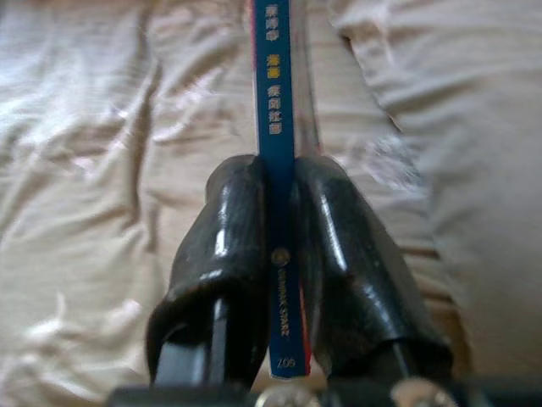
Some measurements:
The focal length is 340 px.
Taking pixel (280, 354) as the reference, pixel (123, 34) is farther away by 14.2 inches.
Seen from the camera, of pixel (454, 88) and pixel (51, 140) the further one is pixel (51, 140).
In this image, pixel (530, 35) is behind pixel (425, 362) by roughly 6.6 inches.
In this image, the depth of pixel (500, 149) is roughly 8.4 inches.
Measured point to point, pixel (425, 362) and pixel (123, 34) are 20.8 inches apart.
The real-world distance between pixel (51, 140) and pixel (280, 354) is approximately 14.2 inches.
